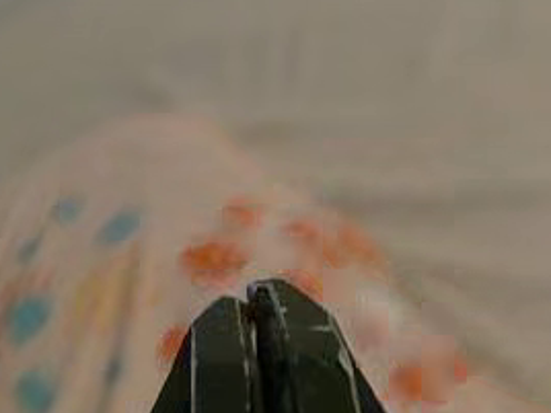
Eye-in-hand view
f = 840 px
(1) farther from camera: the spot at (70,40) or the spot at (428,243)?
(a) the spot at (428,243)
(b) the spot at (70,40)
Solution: b
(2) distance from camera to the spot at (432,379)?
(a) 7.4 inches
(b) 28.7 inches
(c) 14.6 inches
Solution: c
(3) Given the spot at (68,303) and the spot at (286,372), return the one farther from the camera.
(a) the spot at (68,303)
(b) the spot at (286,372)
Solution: a
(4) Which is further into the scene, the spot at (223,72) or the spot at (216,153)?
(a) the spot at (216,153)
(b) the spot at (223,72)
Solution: b
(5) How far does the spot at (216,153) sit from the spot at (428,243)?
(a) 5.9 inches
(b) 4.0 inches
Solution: a
